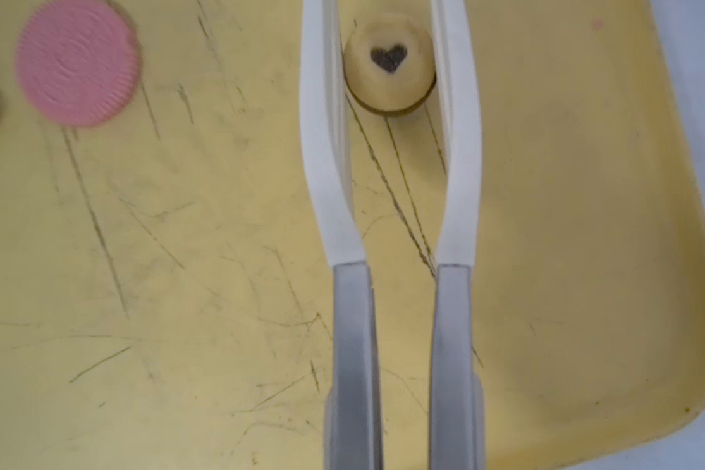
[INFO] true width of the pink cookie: 4.3 centimetres.
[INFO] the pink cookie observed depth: 14.8 centimetres.
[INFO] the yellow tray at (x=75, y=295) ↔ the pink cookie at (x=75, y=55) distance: 7.8 centimetres.
